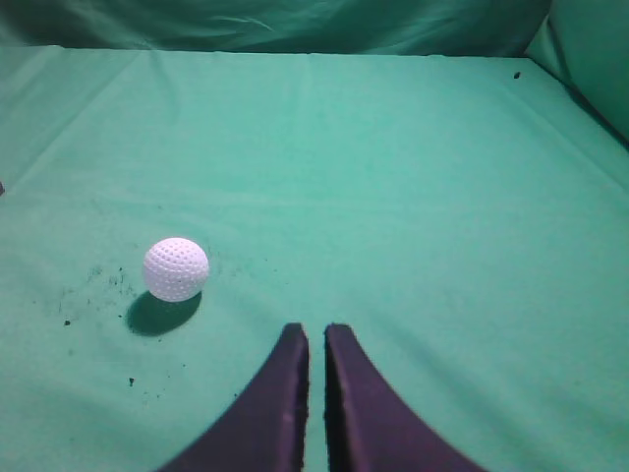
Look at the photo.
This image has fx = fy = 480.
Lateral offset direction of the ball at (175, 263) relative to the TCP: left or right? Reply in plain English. To bring the tool in line with the ball at (175, 263), nudge it left.
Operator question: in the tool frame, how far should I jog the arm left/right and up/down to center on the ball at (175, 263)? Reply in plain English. To line the gripper up with the ball at (175, 263) in its own frame, it should move 7.9 cm to the left and 7.1 cm down.
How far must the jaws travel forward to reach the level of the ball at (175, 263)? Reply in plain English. Ignoring sideways offset, the ball at (175, 263) is ahead of the fingertips along the gripper's axis by 15.6 cm.
